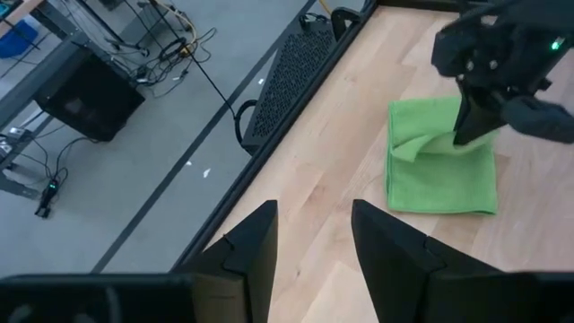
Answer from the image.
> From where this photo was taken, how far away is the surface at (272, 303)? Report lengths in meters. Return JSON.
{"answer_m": 0.42}
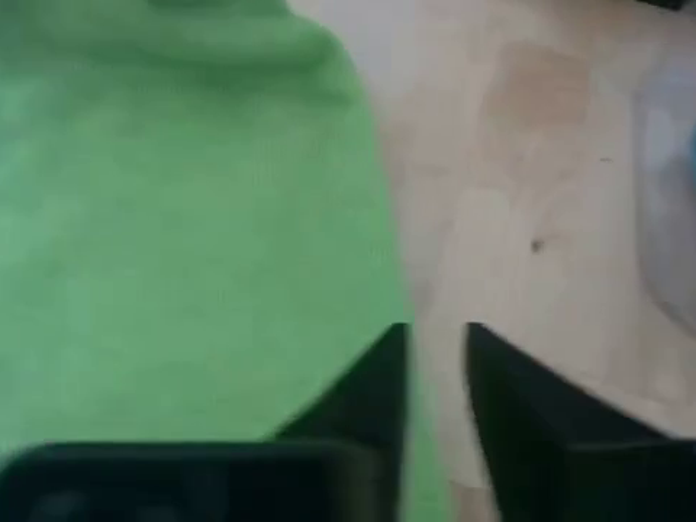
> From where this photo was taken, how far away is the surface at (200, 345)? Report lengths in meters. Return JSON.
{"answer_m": 0.15}
